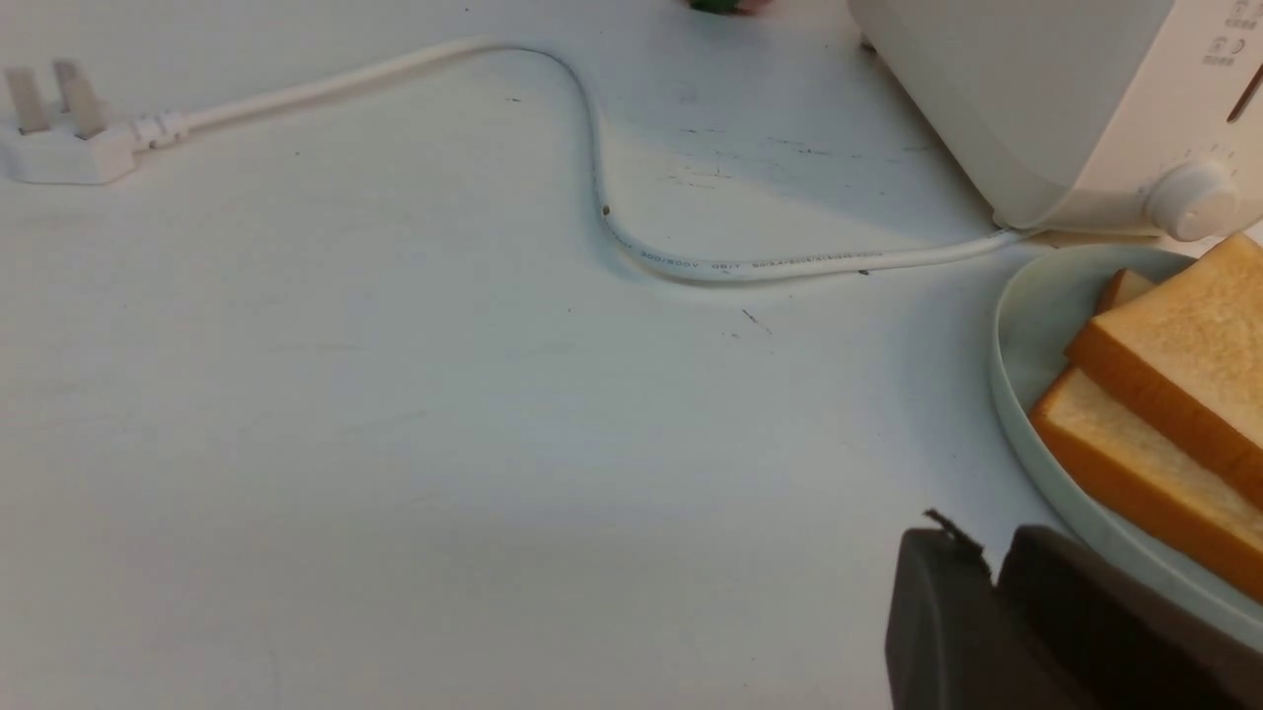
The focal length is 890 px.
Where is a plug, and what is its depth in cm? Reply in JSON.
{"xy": [67, 146], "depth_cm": 28.0}
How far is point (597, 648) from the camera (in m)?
0.208
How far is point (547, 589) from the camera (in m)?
0.216
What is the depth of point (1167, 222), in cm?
35.5
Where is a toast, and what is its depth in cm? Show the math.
Pixel: (1120, 460)
Opposite edges: (1134, 523), (1187, 454)
Span in pixels = √((1187 − 1134)² + (523 − 454)²) = 87 px
Physical span ≈ 2.6 cm
Distance from the camera = focal length × physical span ÷ span in pixels = 890 × 2.6 ÷ 87 = 26.6 cm
